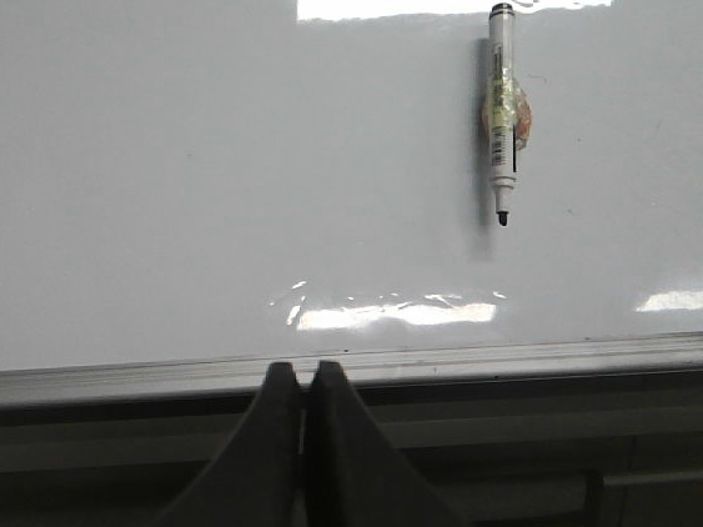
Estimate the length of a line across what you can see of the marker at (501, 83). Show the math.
Real span ≈ 13.4 cm
Edge pixels: (501, 4), (501, 224)
Apparent span = 224 − 4 = 220 px
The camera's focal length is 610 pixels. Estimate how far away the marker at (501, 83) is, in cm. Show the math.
Distance = focal length × real span / apparent span = 610 × 13.4 / 220 = 37.2 cm
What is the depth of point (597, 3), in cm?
40.0
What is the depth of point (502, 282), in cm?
36.1
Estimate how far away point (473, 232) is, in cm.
36.5
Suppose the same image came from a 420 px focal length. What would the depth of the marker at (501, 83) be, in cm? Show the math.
Distance = focal length × real span / apparent span = 420 × 13.4 / 220 = 25.6 cm
